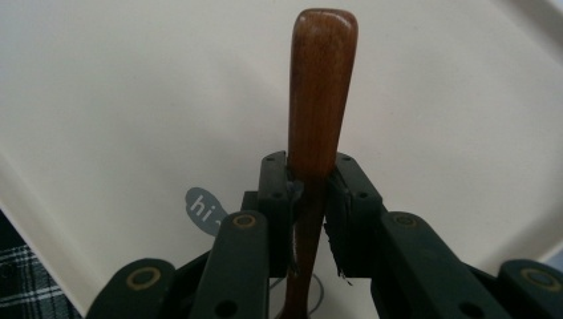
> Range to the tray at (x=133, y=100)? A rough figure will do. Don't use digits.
One hundred sixty-three millimetres
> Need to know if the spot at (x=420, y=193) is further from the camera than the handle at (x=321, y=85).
Yes
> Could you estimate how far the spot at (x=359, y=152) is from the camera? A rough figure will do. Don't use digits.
One hundred forty-four millimetres
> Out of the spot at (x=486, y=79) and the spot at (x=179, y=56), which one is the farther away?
The spot at (x=179, y=56)
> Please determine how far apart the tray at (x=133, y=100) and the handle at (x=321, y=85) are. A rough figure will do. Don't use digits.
One hundred thirty-one millimetres
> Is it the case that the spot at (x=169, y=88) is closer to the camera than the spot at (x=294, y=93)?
No
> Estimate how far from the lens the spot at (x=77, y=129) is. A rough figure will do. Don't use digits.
One hundred seventy millimetres
